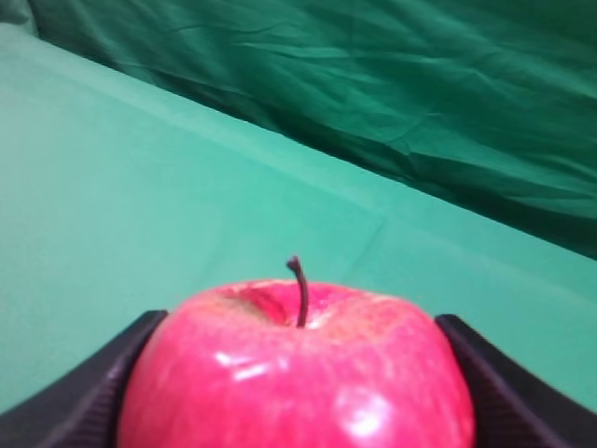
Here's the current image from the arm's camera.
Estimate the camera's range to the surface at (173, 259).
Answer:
36.5 cm
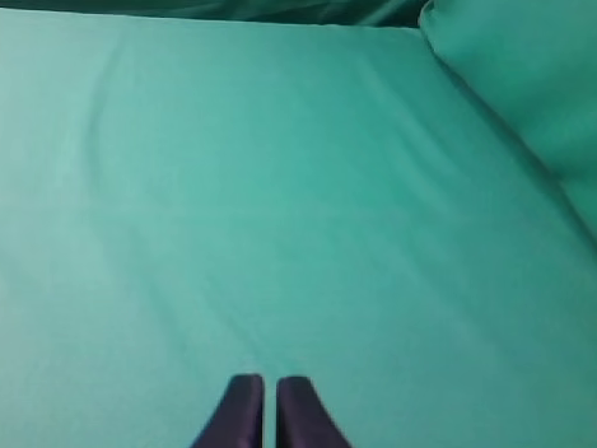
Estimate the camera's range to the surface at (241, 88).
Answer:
54.6 cm
